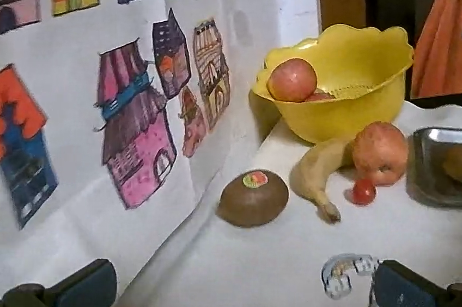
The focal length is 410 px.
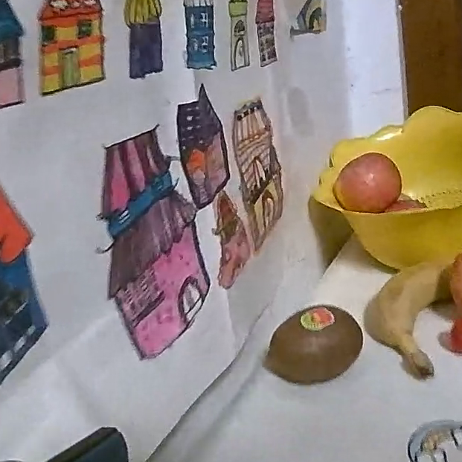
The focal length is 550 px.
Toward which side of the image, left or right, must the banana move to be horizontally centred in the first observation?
left
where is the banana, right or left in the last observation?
right
